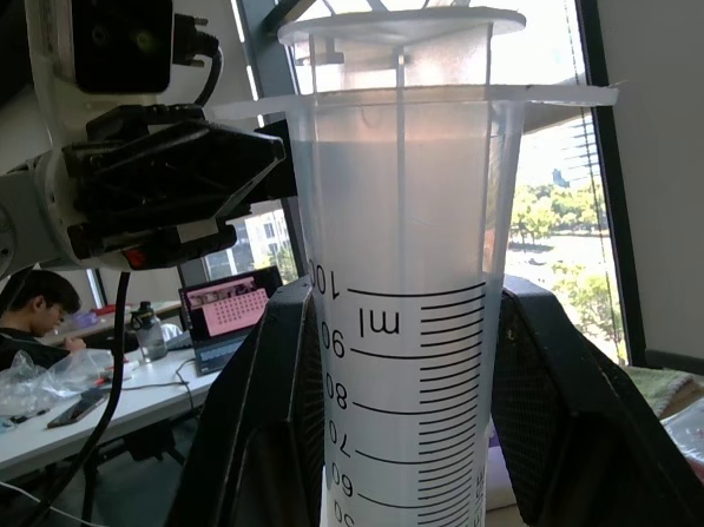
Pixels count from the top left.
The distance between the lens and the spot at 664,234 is 81.5cm.
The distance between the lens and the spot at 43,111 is 17.9cm.
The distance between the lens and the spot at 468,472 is 8.5cm.
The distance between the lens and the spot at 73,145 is 16.8cm.
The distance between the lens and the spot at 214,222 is 18.4cm.
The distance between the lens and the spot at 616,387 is 6.2cm.
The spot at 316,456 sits 6.9cm from the camera.
